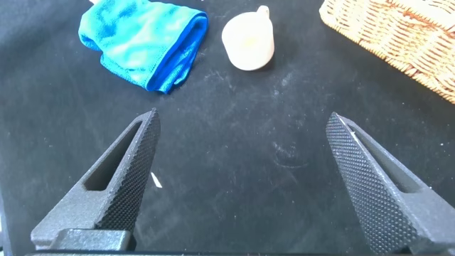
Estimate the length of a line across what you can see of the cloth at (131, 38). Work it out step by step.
Real size ≈ 16.5 cm
Edge pixels: (80, 24), (195, 56)
Size in pixels = √((195 − 80)² + (56 − 24)²) = 119 px
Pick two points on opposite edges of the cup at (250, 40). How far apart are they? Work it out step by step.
Real size ≈ 5.2 cm
Edge pixels: (226, 49), (272, 32)
Size in pixels = √((272 − 226)² + (49 − 32)²) = 49 px
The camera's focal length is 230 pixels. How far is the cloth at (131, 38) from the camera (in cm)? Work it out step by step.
Distance from the camera = focal length × real size ÷ size in pixels = 230 × 16.5 ÷ 119 = 31.9 cm
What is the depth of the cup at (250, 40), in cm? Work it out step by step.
Distance from the camera = focal length × real size ÷ size in pixels = 230 × 5.2 ÷ 49 = 24.4 cm
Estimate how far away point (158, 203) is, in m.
0.25
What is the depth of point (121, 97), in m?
0.31
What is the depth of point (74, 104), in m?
0.33
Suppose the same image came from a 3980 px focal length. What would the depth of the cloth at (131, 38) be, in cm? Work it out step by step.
Distance from the camera = focal length × real size ÷ size in pixels = 3980 × 16.5 ÷ 119 = 551.8 cm
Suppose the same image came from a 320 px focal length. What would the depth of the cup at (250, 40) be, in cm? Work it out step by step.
Distance from the camera = focal length × real size ÷ size in pixels = 320 × 5.2 ÷ 49 = 34.0 cm
